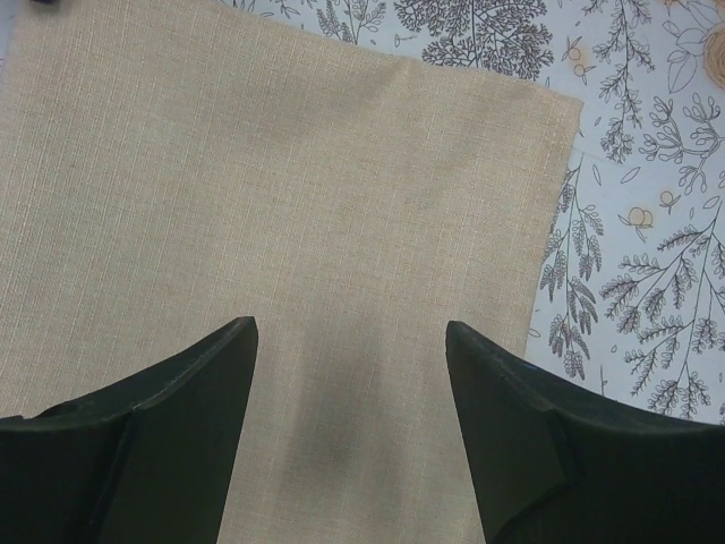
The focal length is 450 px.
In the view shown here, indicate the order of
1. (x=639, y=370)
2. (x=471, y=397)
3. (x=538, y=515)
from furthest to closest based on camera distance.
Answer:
(x=639, y=370) > (x=471, y=397) > (x=538, y=515)

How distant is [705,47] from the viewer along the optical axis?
9.33 inches

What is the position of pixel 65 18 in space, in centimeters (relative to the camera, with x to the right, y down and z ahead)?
(-12.7, -11.4, 19.4)

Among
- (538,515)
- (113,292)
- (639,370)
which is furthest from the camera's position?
(639,370)

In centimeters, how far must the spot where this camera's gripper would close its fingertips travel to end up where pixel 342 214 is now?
7.5

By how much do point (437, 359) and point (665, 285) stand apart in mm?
126

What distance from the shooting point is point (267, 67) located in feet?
0.689

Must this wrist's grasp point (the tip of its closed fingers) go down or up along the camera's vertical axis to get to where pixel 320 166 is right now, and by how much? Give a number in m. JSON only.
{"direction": "up", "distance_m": 0.070}

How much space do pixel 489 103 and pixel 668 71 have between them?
10.3 centimetres

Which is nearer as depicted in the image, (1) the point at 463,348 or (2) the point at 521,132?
(1) the point at 463,348

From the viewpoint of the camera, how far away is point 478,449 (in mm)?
112

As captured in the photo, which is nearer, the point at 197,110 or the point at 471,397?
the point at 471,397

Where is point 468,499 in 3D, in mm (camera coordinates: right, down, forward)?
(54, 104, 206)

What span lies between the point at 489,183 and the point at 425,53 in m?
0.072

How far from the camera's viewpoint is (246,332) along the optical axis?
0.456ft

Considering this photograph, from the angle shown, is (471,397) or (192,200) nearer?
(471,397)

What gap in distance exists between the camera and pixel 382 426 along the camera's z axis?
0.667ft

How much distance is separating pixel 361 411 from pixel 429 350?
4.2cm

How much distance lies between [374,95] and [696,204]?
0.177m

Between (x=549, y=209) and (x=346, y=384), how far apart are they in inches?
5.19

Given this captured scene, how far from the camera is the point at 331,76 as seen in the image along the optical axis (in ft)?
0.699

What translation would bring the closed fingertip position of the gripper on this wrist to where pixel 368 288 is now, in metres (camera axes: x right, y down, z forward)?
(0.008, -0.012, 0.056)

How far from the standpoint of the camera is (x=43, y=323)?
191mm

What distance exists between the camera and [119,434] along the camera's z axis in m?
0.064

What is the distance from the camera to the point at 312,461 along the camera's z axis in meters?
0.199

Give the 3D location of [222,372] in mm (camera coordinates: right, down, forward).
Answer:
(-34, 25, 114)

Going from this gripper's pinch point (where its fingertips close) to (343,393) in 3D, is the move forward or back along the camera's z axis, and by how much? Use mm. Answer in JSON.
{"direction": "forward", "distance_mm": 53}
